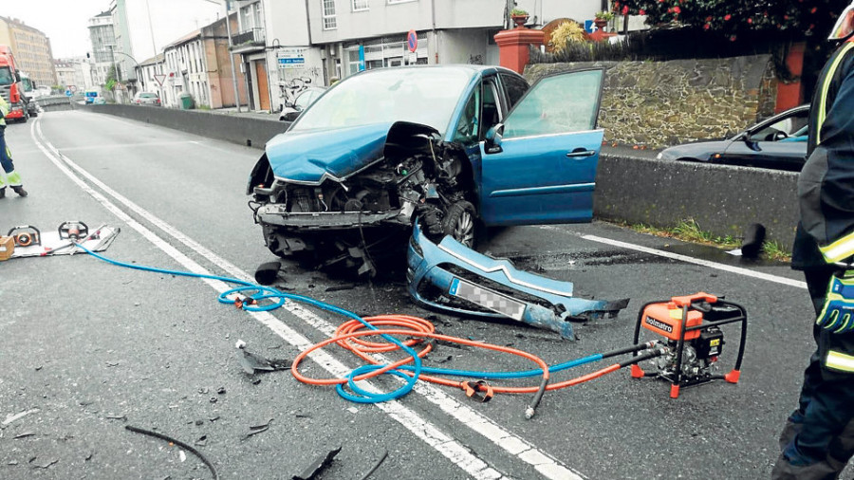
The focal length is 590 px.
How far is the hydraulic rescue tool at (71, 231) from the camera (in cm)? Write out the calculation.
Edge pixels: (57, 230), (89, 230)
Actual size parallel to the image plane ≈ 38.4 cm
Size in pixels = 89 - 57 = 32 px
Distance = focal length × actual size / size in pixels = 590 × 38.4 / 32 = 708.0 cm
